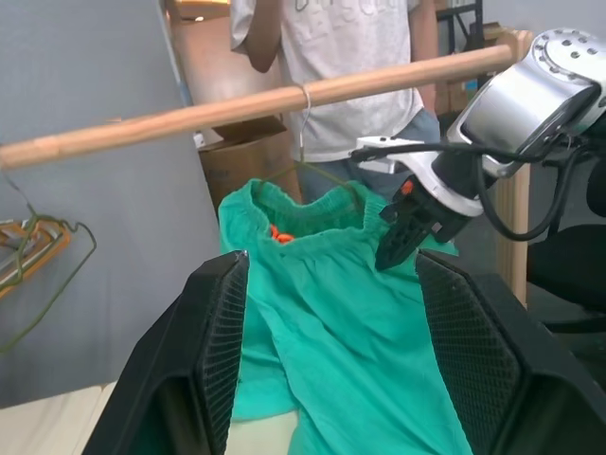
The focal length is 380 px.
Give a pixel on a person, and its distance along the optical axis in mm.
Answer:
(331, 57), 885 mm

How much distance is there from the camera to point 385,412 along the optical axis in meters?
0.33

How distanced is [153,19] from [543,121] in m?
0.95

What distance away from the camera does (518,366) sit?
0.06m

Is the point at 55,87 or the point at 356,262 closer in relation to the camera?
the point at 356,262

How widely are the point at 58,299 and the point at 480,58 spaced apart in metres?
0.78

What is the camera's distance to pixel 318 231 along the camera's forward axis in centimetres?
43.6

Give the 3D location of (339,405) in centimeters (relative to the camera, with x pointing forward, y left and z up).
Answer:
(33.7, -3.1, -15.8)

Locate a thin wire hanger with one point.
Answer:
(305, 122)

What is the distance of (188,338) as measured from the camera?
66 mm

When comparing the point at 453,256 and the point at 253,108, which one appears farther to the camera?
the point at 253,108

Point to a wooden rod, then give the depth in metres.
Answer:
[190,118], 0.456 metres

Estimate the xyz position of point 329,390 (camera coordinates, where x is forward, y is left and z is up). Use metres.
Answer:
(0.348, -0.022, -0.149)

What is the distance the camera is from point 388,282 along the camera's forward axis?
37.4cm

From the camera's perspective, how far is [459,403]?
8.1 centimetres

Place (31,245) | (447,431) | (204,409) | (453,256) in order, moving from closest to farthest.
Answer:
(204,409)
(453,256)
(447,431)
(31,245)

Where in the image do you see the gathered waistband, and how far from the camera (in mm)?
(312, 213), 437 mm

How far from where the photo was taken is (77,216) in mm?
659

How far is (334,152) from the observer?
921mm

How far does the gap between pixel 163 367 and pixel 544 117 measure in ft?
0.89

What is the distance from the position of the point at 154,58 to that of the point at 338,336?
837mm
